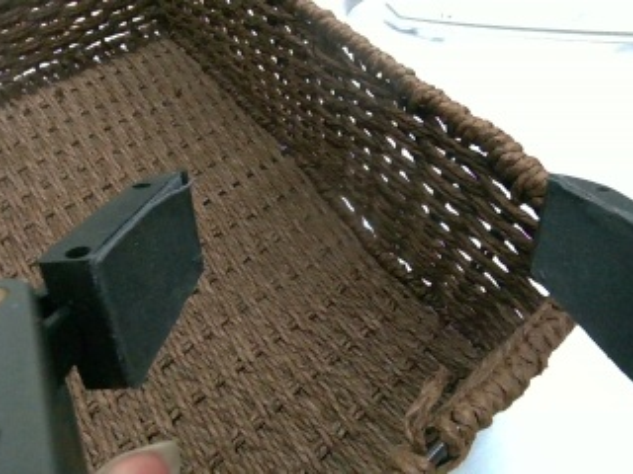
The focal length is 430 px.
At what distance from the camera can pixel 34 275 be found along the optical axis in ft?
0.804

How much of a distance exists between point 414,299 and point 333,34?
14.0 centimetres

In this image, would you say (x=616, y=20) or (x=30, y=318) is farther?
(x=616, y=20)

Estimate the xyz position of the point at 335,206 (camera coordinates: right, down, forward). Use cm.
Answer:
(1.2, -1.9, 26.6)

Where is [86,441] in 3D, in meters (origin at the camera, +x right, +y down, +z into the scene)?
(-0.103, 0.092, 0.196)

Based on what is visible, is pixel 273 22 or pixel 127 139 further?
pixel 127 139

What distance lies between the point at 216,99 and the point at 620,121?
0.311 metres

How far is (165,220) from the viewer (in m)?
0.087

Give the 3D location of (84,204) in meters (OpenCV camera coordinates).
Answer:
(-0.144, -0.020, 0.273)

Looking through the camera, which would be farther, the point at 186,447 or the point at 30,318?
the point at 186,447

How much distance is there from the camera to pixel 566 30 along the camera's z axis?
38.5 centimetres

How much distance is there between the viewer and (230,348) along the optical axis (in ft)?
0.725

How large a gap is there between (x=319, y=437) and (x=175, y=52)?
1.024 feet

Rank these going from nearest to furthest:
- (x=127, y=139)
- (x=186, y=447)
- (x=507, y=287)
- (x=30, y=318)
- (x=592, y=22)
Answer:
(x=30, y=318)
(x=507, y=287)
(x=186, y=447)
(x=127, y=139)
(x=592, y=22)

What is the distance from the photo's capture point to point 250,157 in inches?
11.57

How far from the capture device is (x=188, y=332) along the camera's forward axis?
225 mm

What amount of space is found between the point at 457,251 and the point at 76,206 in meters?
0.230

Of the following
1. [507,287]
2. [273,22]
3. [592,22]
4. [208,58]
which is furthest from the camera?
[592,22]

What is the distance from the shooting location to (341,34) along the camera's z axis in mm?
177

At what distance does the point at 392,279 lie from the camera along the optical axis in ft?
0.791

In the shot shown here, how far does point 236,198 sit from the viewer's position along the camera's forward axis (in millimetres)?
275

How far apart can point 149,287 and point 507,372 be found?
0.276ft

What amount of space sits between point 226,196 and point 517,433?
0.686ft
